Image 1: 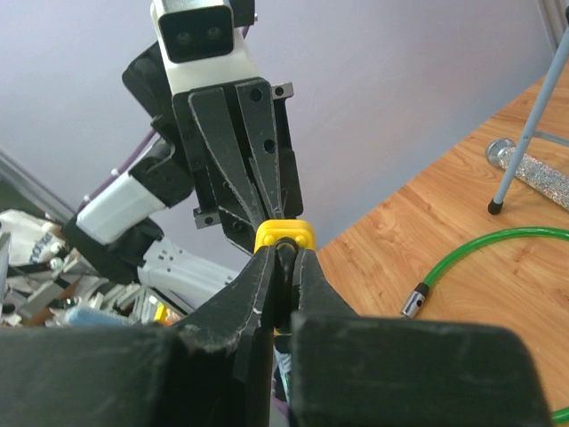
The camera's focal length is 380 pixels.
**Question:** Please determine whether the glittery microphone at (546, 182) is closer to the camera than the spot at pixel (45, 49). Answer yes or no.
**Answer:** Yes

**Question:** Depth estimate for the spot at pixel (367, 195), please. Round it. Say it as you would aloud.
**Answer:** Eighty-six centimetres

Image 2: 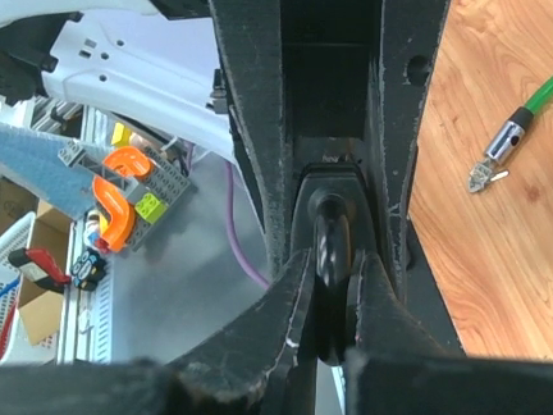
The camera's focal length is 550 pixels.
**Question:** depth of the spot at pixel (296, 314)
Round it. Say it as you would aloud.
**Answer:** Ten centimetres

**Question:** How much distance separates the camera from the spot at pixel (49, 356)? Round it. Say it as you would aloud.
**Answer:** Ninety centimetres

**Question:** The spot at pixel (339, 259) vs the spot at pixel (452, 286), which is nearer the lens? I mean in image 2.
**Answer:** The spot at pixel (339, 259)

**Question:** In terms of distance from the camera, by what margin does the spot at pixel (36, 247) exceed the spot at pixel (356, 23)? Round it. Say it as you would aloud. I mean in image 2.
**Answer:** Eighty-four centimetres

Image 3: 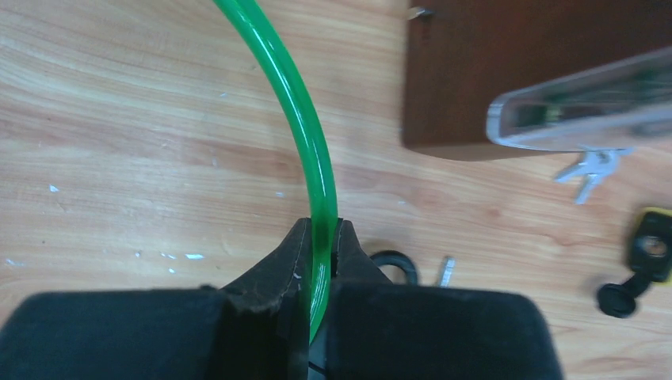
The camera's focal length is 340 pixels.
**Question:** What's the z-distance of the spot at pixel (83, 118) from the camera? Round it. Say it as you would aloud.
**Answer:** Fifteen centimetres

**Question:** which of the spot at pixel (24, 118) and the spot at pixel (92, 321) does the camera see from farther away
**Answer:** The spot at pixel (24, 118)

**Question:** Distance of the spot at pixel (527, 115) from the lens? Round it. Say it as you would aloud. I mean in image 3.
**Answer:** Twelve centimetres

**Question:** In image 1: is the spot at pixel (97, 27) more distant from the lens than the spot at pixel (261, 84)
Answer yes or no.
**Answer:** Yes

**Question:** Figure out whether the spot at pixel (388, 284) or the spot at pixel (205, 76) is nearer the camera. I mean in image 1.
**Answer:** The spot at pixel (205, 76)

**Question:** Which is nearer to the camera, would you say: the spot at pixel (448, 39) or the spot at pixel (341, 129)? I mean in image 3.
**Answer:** The spot at pixel (448, 39)

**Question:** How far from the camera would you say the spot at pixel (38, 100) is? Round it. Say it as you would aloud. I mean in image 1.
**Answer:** Sixty-seven centimetres

